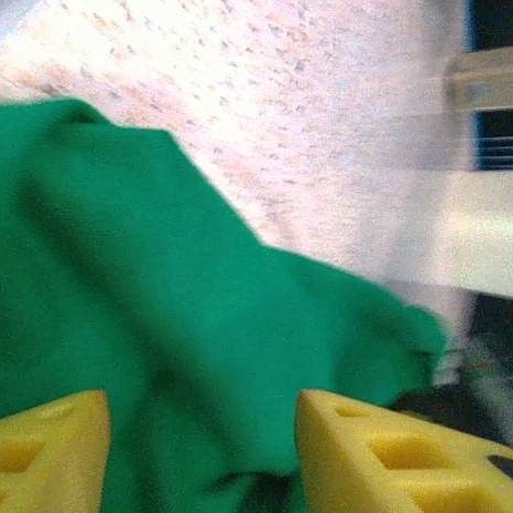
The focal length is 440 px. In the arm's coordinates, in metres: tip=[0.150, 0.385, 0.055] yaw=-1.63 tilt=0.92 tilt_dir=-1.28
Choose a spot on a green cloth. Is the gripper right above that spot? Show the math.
Green cloth: pixel (40, 253)
Going straight down, the gripper lands at: (80, 359)
Offset right in the picture ≈ -0.013 m
Offset up in the picture ≈ 0.033 m
Picture right, in the arm's axes = (cos(yaw), sin(yaw)) = (cos(-1.63), sin(-1.63)) = (-0.059, -0.998)
Picture up, in the arm's axes = (-sin(yaw), cos(yaw)) = (0.998, -0.059)
Move = offset right × picture right + offset up × picture up = -0.013 × (-0.059, -0.998) + 0.033 × (0.998, -0.059) = (0.034, 0.011) m
New position = tip + move = (0.150, 0.385) + (0.034, 0.011) = (0.184, 0.396) m
Length of the move = √(0.034² + 0.011²) = 0.036 m
Lined up (within 0.02 m)? 0.036 ≥ 0.02, so no
